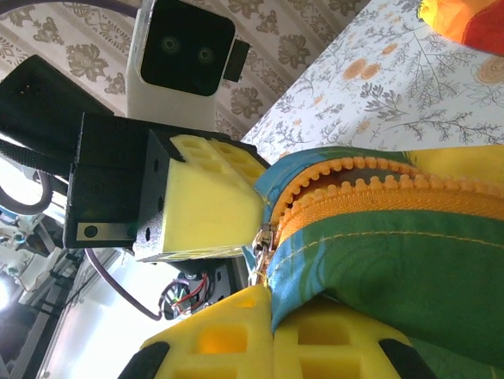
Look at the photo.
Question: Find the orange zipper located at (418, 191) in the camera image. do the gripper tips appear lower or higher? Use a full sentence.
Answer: The gripper tips are lower in the camera image.

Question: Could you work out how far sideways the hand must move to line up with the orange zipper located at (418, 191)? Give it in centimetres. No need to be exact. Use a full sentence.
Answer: I need to move sideways to line up with the orange zipper located at (418, 191), and the move is 3 centimetres right.

